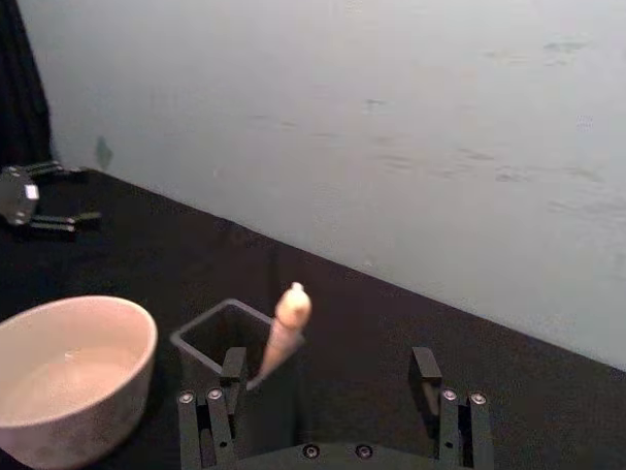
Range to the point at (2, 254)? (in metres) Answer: 0.544
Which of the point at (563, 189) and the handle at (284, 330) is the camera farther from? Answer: point at (563, 189)
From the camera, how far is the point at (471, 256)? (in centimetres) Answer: 45.7
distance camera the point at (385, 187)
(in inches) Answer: 19.3
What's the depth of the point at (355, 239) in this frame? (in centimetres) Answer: 54.5
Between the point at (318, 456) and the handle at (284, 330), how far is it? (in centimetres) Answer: 12.6
